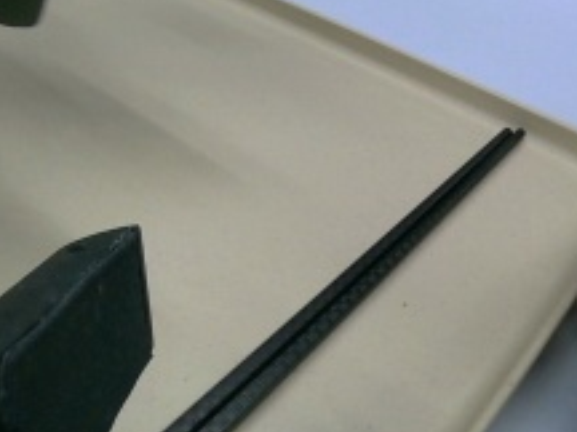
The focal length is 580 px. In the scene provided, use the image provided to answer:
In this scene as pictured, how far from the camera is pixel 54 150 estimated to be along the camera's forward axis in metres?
0.235

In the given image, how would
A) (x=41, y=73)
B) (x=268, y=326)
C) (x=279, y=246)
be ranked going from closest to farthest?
(x=268, y=326), (x=279, y=246), (x=41, y=73)

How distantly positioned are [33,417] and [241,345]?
0.343 feet

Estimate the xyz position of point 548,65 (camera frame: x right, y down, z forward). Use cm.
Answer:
(14.0, -8.1, 29.8)

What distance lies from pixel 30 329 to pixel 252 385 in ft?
0.324

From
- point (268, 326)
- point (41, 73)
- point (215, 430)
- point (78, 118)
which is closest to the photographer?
point (215, 430)

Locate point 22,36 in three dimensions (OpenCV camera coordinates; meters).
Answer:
(-0.132, -0.090, 0.304)

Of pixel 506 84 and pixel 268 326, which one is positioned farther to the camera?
pixel 506 84

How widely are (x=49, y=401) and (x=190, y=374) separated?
0.096 m

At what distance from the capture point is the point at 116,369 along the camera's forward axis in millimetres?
82

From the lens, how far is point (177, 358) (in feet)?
0.542

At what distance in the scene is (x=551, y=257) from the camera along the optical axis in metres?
0.193

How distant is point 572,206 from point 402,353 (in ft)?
0.325

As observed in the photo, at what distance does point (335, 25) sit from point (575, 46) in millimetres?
139

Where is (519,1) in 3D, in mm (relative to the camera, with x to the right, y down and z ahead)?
(148, -138, 358)

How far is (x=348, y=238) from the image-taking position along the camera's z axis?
0.200m

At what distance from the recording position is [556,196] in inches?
8.52

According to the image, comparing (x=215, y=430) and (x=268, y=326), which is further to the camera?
(x=268, y=326)

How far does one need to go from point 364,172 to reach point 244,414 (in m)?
0.110

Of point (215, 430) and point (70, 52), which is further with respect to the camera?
point (70, 52)

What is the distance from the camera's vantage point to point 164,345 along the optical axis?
0.168 metres

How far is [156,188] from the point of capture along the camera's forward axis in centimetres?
21.9

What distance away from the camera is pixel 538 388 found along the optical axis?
0.160 meters
